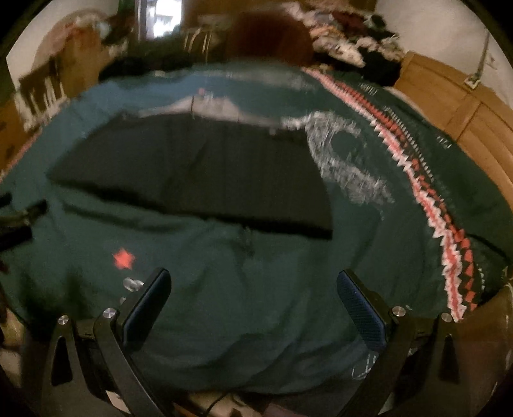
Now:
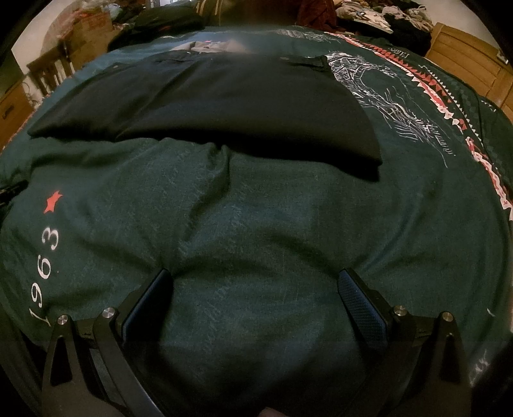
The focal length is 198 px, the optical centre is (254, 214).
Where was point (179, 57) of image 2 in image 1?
[188, 124]
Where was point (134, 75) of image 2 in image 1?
[153, 140]
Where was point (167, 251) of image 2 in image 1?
[225, 288]
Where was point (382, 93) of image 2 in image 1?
[345, 157]
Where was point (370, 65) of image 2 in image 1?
[339, 123]
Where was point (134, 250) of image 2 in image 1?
[205, 289]
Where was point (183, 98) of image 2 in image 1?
[208, 183]
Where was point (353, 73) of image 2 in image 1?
[324, 138]
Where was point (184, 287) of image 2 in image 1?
[237, 304]
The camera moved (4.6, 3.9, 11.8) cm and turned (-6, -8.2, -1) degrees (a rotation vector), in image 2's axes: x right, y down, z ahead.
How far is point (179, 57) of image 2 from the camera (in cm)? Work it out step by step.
In image 1: (188, 124)
Lens distortion: too large to triangulate
Depth by eye ~ 25.4 cm
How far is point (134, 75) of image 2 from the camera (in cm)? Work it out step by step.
In image 1: (153, 140)
Lens distortion: too large to triangulate
Depth by eye ~ 20.5 cm
